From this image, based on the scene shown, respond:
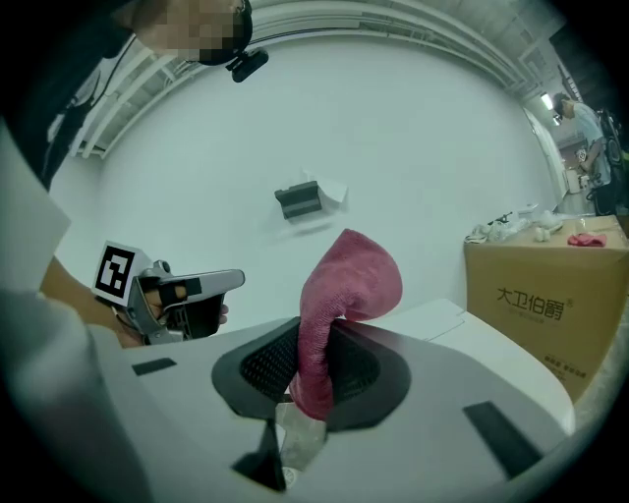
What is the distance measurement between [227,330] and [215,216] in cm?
56.0

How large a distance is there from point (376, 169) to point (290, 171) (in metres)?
0.388

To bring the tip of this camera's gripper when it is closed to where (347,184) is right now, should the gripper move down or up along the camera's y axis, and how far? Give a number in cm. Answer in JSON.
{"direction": "up", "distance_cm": 32.8}

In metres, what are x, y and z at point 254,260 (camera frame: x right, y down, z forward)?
(-0.262, 0.055, 0.614)

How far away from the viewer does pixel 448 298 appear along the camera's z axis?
0.596m

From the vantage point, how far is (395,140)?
59.3cm

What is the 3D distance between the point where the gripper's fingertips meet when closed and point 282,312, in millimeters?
577

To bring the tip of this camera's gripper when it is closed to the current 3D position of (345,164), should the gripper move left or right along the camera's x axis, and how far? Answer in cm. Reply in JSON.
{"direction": "right", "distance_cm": 14.3}

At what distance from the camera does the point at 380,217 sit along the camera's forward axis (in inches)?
23.74

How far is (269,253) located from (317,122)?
66.9 cm

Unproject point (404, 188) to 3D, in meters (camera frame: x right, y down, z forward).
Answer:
(0.413, -0.277, 0.598)

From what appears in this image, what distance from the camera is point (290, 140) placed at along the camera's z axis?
0.600 metres

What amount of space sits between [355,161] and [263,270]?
0.629m

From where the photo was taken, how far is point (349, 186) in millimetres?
603

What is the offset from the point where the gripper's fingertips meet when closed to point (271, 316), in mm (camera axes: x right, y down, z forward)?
(-186, 256, 512)

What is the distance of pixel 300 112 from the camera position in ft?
1.951

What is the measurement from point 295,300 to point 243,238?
1.153 ft

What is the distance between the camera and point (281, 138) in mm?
600

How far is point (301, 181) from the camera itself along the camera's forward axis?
23.71 inches

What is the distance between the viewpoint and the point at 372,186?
1.973 feet

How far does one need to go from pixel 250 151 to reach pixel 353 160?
0.485 meters

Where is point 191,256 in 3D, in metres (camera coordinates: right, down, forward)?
(-0.618, 0.044, 0.617)
